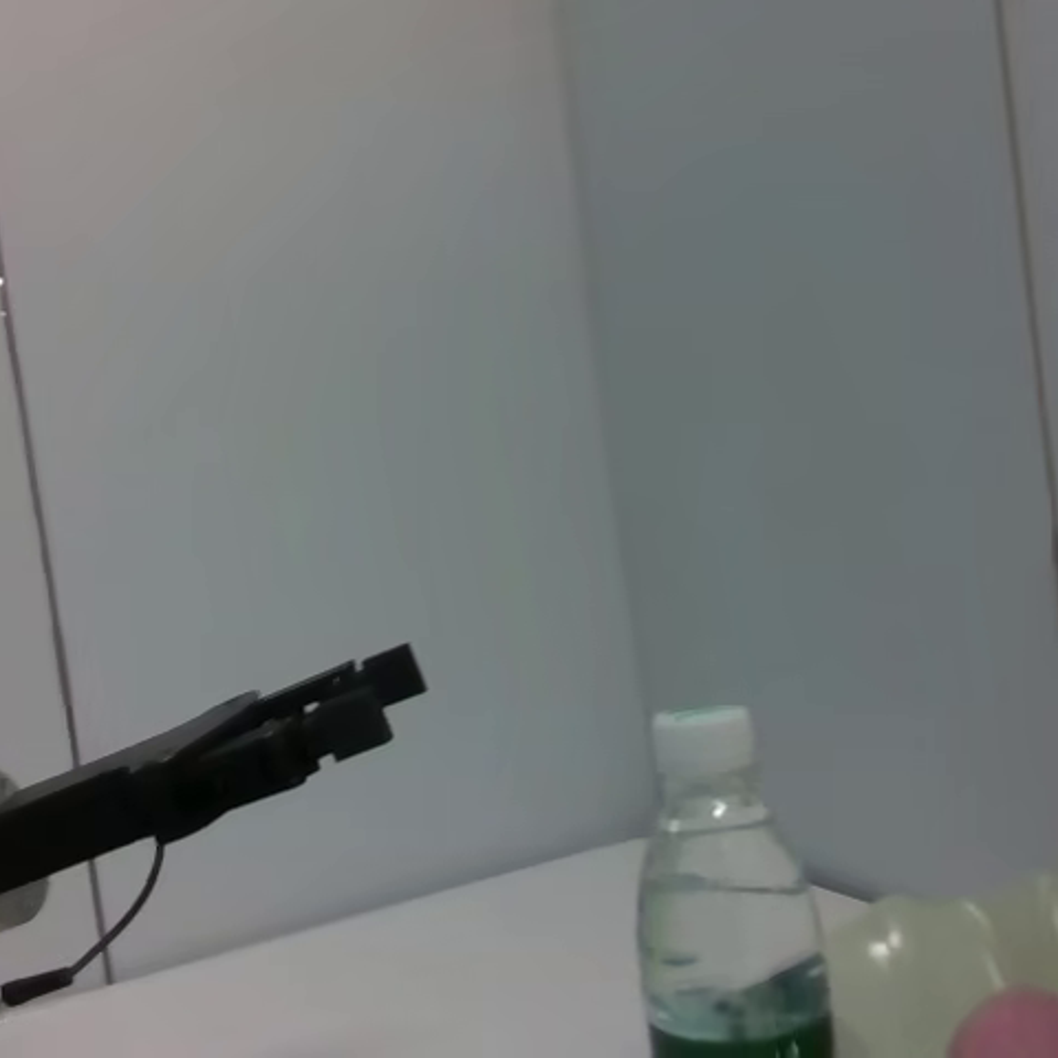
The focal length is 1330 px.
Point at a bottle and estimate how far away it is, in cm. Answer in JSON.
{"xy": [730, 924], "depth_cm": 41.9}
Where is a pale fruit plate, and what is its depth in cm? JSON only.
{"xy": [915, 964], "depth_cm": 56.6}
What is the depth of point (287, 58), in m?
0.853
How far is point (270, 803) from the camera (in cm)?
85.6
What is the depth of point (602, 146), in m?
0.891
